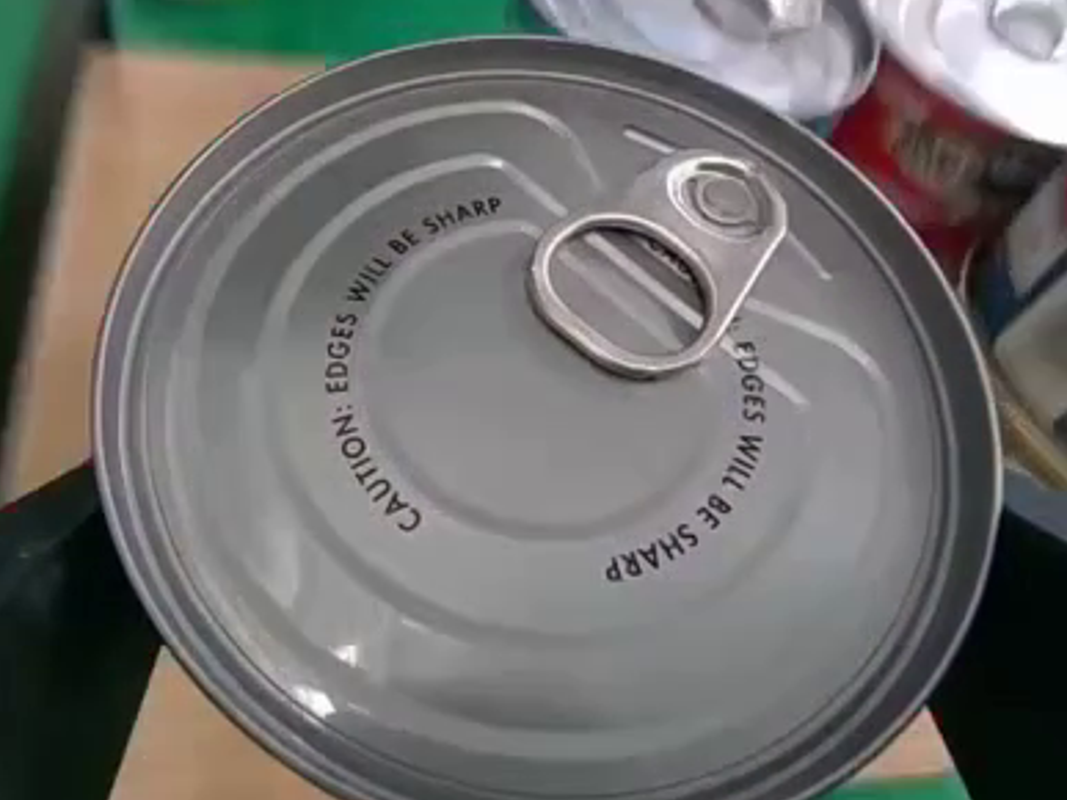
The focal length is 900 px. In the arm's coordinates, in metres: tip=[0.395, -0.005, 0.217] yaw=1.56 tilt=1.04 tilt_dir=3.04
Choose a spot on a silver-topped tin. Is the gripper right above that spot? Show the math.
Silver-topped tin: pixel (539, 406)
Where the gripper would land: (542, 480)
Error right in the picture ≈ -0.007 m
Error up in the picture ≈ -0.008 m (measured parallel to the ground, though from here the point appears above the landing spot)
Picture right, in the arm's axes = (cos(yaw), sin(yaw)) = (cos(1.56), sin(1.56)) = (0.011, 1.000)
Picture up, in the arm's axes = (-sin(yaw), cos(yaw)) = (-1.000, 0.011)
Move = error right × picture right + error up × picture up = -0.007 × (0.011, 1.000) + (-0.008) × (-1.000, 0.011) = (0.008, -0.007) m
Goal = tip + move = (0.395, -0.005) + (0.008, -0.007) = (0.403, -0.012) m
Distance to move = √(0.008² + (-0.007)²) = 0.011 m
Lined up (within 0.02 m)? 0.011 < 0.02, so yes
